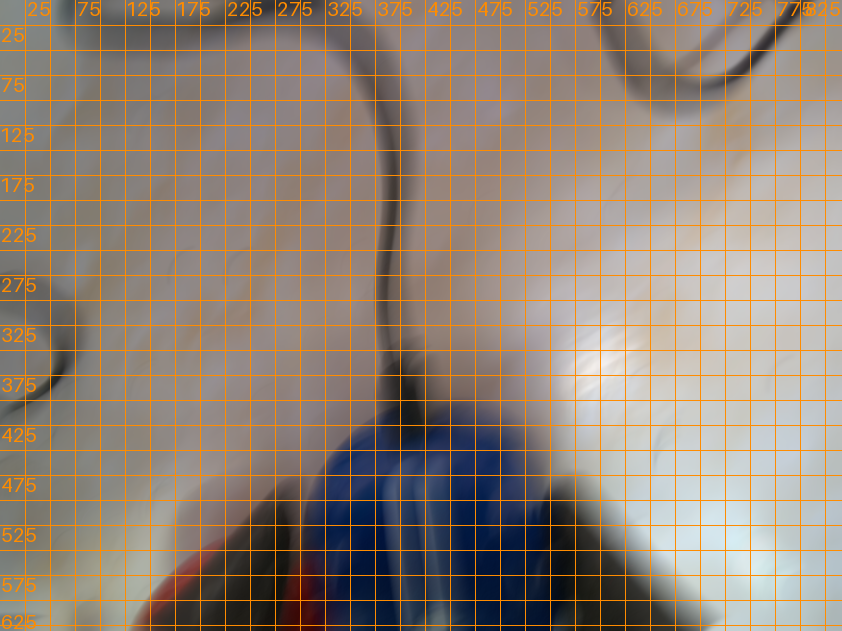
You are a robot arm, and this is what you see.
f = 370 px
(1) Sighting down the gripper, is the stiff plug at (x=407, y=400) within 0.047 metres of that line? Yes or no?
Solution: yes
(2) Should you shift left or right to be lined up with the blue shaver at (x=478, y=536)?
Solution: Right.
